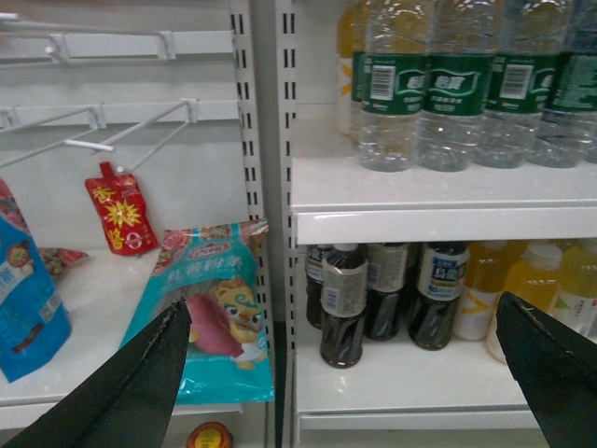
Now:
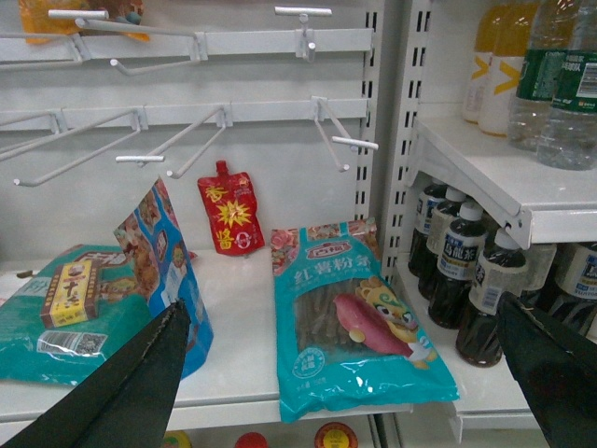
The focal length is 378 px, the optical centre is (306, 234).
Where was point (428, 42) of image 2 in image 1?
[297, 44]
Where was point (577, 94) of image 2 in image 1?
[371, 96]
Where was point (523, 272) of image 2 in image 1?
[358, 273]
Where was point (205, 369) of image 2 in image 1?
[46, 368]
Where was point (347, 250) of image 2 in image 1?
[224, 251]
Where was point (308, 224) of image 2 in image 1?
[203, 224]
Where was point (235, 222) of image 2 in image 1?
[125, 223]
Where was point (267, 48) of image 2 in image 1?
[126, 50]
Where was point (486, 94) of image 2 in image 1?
[338, 96]
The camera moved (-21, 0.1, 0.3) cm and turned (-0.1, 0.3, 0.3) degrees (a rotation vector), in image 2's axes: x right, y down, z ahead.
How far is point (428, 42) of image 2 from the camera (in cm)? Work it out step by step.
Same point in image 1: (297, 44)
Lens distortion: small
Without the rotation = (297, 44) rotated by (0.1, -0.3, -0.3) degrees = (294, 43)
Disparity in x = 294 - 428 = -134 px
Pixels from centre = 294 - 306 = -12 px
Depth = (focal length · move right - pixels from centre · move ahead) / disparity = (378 · (-21) - (-12) · 0.3) / (-134) = (-7938 - (-3.6)) / (-134) = -7934.4 / (-134) = 59.2 cm
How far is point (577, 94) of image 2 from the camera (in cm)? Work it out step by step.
Same point in image 1: (371, 96)
Lens distortion: small
Without the rotation = (371, 96) rotated by (0.1, -0.3, -0.3) degrees = (368, 95)
Disparity in x = 368 - 577 = -209 px
Pixels from centre = 368 - 306 = 62 px
Depth = (focal length · move right - pixels from centre · move ahead) / disparity = (378 · (-21) - 62 · 0.3) / (-209) = (-7938 - 18.6) / (-209) = -7956.6 / (-209) = 38.1 cm
